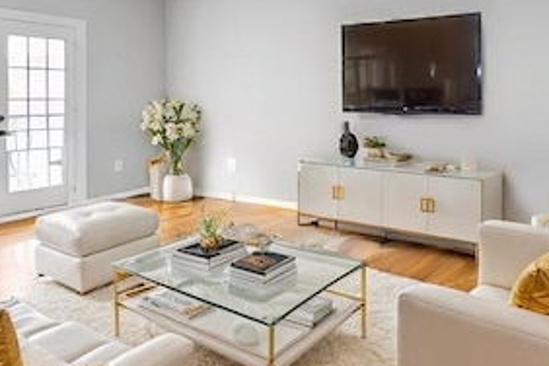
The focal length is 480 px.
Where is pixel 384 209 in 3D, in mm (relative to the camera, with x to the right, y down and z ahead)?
(930, 205, 3937)

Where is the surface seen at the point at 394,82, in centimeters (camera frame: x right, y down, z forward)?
(108, -89, 406)

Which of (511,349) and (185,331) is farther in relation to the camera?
(185,331)

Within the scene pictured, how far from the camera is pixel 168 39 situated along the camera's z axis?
20.4ft

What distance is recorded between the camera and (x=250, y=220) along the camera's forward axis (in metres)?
4.96

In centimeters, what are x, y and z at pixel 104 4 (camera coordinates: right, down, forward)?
(-186, -205, 561)

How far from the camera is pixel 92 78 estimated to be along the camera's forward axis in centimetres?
568

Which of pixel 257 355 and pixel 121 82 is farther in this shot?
pixel 121 82

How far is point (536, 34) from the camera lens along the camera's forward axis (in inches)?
126

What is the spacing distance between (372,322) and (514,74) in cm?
216

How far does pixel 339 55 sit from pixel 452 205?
187cm

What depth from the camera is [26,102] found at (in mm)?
5279

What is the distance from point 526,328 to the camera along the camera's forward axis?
127 centimetres

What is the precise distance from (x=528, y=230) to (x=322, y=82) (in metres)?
2.95

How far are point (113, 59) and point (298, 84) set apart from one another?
2.28m

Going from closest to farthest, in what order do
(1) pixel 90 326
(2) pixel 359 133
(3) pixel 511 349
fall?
(3) pixel 511 349 < (1) pixel 90 326 < (2) pixel 359 133

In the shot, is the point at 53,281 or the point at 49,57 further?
the point at 49,57

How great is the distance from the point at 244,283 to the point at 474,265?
6.36 feet

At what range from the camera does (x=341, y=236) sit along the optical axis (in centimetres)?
429

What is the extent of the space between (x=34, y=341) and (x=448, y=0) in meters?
3.45

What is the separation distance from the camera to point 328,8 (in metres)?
4.50

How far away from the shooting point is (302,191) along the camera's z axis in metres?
4.53

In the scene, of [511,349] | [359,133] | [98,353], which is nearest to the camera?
[511,349]
